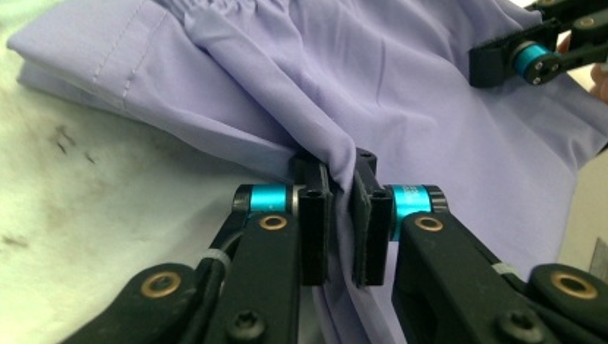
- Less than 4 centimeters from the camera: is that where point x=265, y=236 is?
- no
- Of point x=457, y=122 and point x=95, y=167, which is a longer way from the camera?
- point x=457, y=122
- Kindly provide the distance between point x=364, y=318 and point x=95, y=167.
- 8.9 centimeters
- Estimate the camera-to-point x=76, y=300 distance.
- 8.0 centimeters
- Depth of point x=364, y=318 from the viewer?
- 8.6 centimeters
